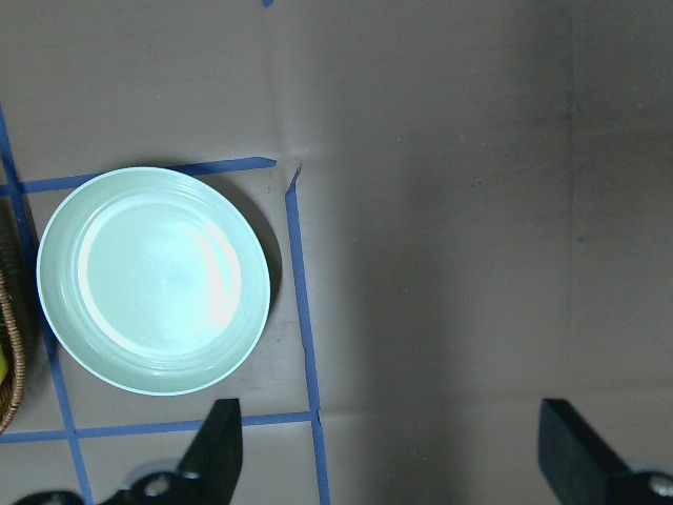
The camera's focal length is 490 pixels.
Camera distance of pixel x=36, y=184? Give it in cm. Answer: roughly 41.7 cm
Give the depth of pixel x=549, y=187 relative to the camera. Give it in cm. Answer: roughly 41.1 cm
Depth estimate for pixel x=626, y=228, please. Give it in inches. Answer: roughly 16.4 in
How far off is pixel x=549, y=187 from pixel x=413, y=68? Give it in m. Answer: roughly 0.151 m
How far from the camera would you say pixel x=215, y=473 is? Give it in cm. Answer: roughly 12.1 cm
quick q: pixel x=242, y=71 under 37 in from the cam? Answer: yep
